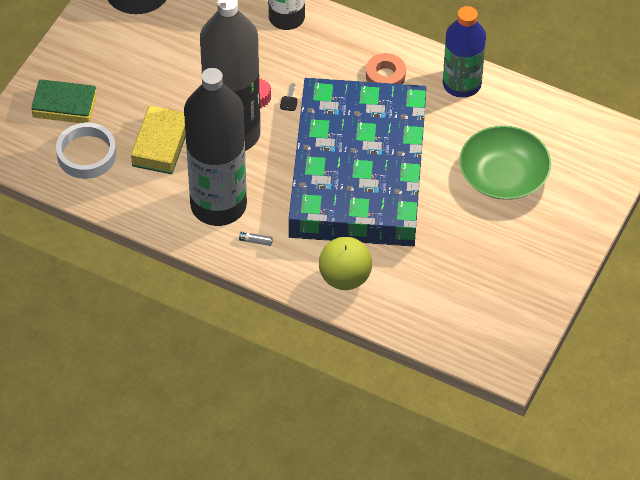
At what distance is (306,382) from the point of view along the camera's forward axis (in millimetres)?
4521

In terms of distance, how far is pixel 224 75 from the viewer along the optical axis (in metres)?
3.691

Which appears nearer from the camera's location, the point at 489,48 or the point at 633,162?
the point at 633,162

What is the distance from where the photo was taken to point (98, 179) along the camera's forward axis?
3.818 meters

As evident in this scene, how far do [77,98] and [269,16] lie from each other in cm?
35.4

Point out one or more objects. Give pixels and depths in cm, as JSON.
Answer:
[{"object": "bottle", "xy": [464, 54], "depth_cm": 382.7}, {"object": "bowl", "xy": [505, 162], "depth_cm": 383.5}]

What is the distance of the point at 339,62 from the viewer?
395.6 cm

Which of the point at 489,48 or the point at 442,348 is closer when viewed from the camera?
the point at 442,348

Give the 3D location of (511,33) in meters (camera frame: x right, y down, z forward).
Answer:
(0.392, -0.423, 5.010)

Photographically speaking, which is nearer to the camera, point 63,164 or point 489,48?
point 63,164

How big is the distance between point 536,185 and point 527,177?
0.032 metres

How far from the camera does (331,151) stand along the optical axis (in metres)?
3.788

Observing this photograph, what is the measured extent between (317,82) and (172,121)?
0.237 m

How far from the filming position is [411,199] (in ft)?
12.254

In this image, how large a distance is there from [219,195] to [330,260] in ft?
0.661

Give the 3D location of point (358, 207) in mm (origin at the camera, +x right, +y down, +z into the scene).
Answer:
(59, -49, 3726)

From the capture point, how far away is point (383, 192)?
3743 mm

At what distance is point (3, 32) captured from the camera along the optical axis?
5007mm
